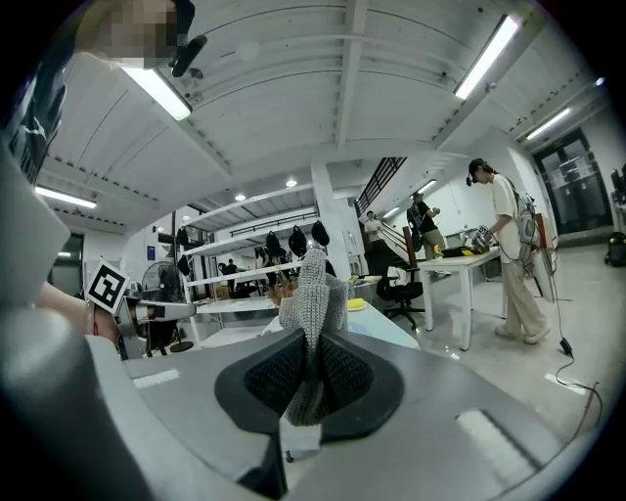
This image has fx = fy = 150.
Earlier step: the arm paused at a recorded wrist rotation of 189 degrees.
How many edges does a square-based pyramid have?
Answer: Eight edges
Is the spot at (347, 260) further back in the scene than the spot at (359, 354)? Return a boolean.
Answer: true
Guess how far the grey knitted cloth at (311, 293) is from the lens.
Answer: about 11 cm
Along the viewing direction, how far away is the spot at (329, 256)?
Answer: about 180 cm
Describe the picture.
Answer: A fisheye view from a gripper shows grey textured fabric held between black jaws in a bright workshop with white tables, shelves and several people.
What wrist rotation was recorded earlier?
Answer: 189 degrees
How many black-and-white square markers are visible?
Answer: There is one black-and-white square marker.
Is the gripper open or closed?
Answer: The gripper is closed on a grey textured piece of fabric.
